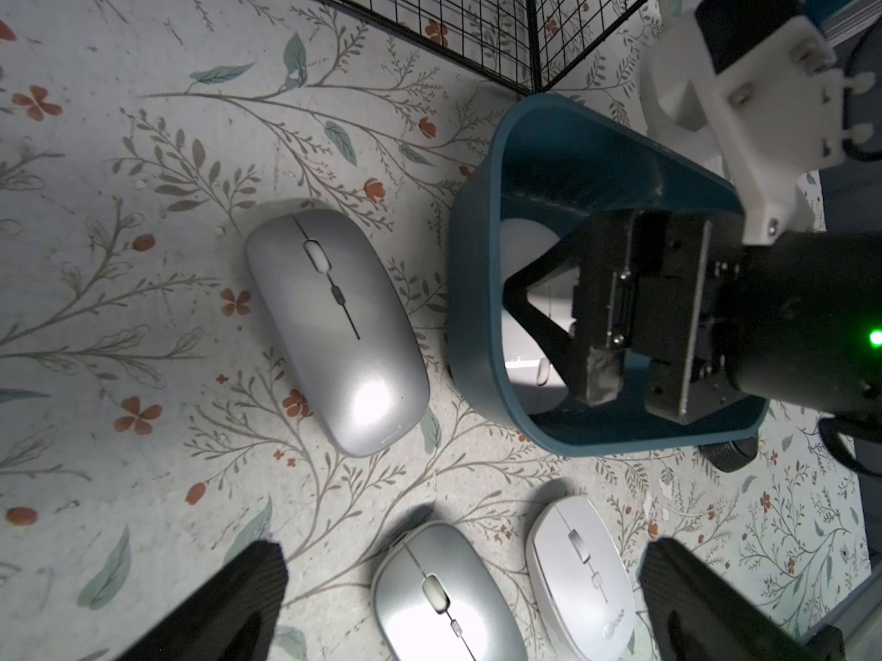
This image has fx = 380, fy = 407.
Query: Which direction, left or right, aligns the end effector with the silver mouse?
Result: left
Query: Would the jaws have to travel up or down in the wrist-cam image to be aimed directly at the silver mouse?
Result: up
